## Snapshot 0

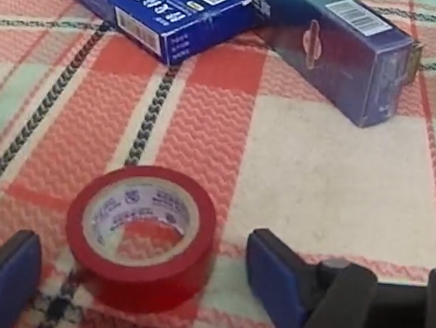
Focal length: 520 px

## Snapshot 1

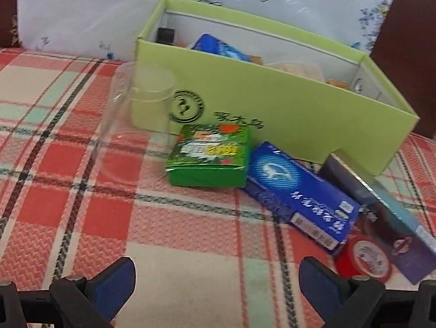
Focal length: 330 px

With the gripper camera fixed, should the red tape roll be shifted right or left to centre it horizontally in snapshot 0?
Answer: right
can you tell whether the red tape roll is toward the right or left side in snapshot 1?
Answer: right
